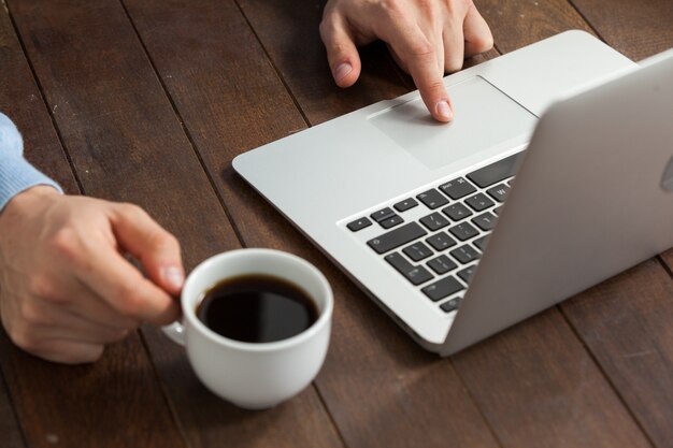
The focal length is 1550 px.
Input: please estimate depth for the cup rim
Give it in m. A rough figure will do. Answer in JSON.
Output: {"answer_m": 0.86}
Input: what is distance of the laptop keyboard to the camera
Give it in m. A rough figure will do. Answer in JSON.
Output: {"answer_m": 1.01}
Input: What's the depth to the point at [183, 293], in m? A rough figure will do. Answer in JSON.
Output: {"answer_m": 0.88}
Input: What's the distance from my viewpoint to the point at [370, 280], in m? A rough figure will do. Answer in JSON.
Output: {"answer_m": 0.98}
